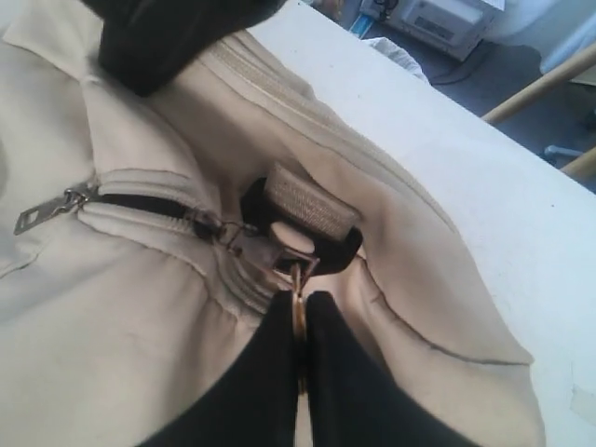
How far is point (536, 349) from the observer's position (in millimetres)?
378

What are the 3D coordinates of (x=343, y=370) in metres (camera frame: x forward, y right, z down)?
(0.080, 0.008, 0.029)

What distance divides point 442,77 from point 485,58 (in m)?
0.474

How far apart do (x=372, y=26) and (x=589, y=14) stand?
146.7cm

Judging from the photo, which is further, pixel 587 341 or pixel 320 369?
pixel 587 341

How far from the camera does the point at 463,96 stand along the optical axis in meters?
2.712

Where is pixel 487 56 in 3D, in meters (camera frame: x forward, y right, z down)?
(3.043, 1.254, -0.962)

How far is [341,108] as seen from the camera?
0.470 meters

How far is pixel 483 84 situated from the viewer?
283.7cm

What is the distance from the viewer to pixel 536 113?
2.813 meters

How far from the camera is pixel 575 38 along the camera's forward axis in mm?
3132

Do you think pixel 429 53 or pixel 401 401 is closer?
pixel 401 401

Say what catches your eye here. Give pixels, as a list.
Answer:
- black strap clip [321,245]
- wooden bar [539,83]

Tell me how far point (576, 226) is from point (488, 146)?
0.390 ft

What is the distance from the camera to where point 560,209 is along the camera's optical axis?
18.86 inches

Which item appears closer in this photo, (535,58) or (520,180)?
(520,180)

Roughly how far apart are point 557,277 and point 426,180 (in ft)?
0.483

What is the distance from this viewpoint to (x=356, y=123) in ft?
1.521
